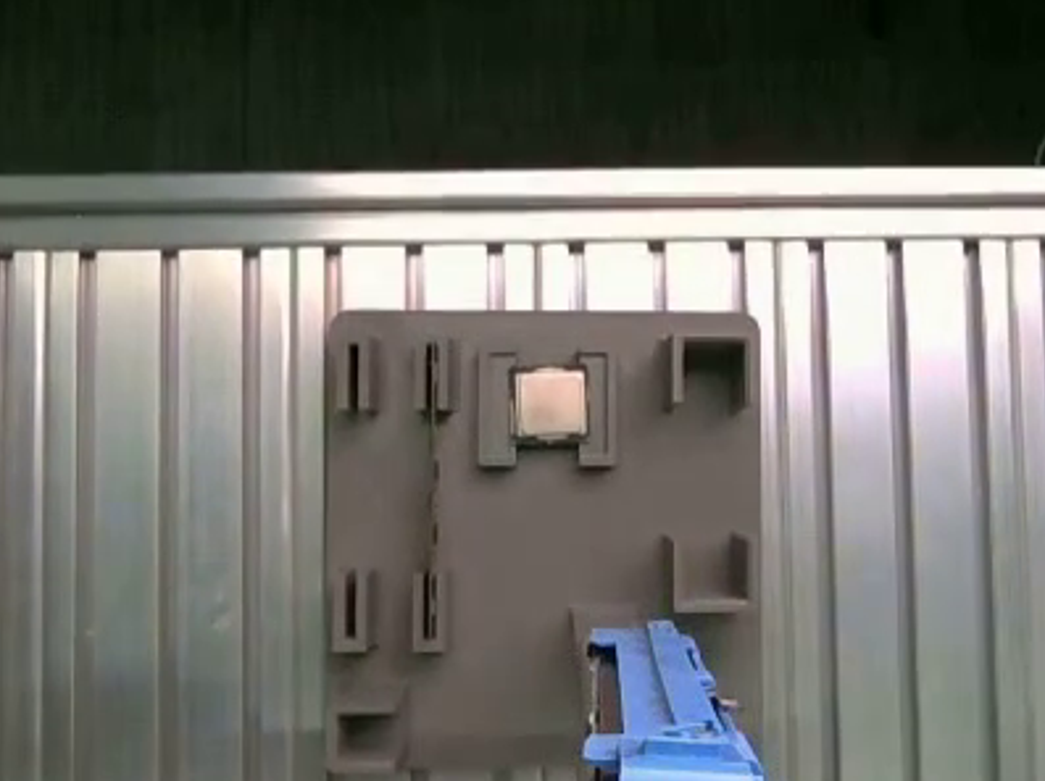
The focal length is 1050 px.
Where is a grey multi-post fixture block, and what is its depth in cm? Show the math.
Location: (543, 477)
Endpoints: (543, 314), (543, 763)
Span in the image = 763 − 314 = 449 px
Physical span ≈ 21.4 cm
Depth = focal length × physical span ÷ span in the image = 1050 × 21.4 ÷ 449 = 50.0 cm
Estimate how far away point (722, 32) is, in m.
1.372
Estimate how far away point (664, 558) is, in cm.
49.5
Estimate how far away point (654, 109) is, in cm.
136.1
